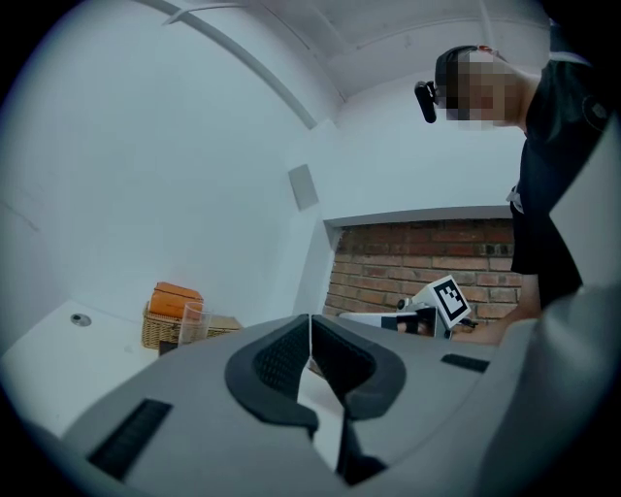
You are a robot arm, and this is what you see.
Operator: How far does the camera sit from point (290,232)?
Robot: 776 mm.
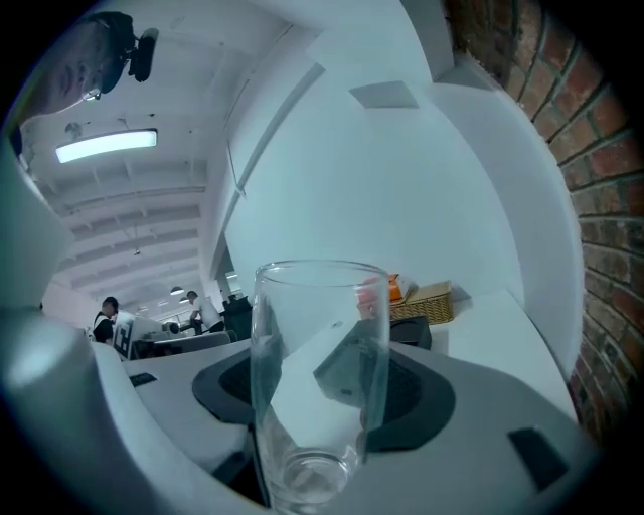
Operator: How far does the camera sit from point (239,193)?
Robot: 1357 mm.
